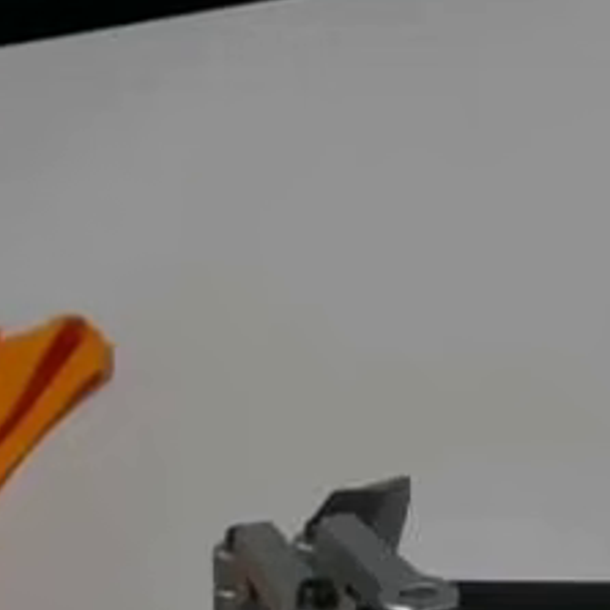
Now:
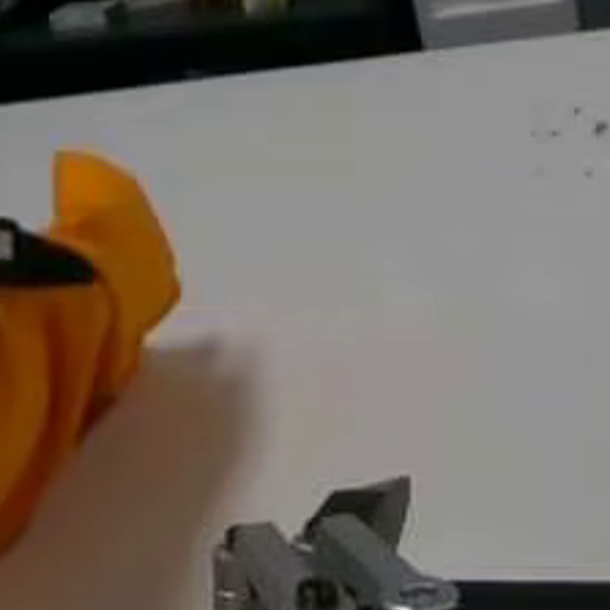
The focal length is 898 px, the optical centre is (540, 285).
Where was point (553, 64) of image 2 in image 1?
out of view
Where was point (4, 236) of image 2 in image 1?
moved
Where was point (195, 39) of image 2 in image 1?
out of view
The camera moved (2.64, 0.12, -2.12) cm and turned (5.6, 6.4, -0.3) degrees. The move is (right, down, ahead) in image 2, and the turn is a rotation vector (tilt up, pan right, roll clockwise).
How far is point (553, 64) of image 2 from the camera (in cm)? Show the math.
Match in image 1: out of view, so can't triangulate
Depth ≈ 65.0 cm
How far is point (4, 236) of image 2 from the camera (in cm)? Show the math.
Match in image 1: it moved, so can't triangulate
Depth ≈ 28.4 cm
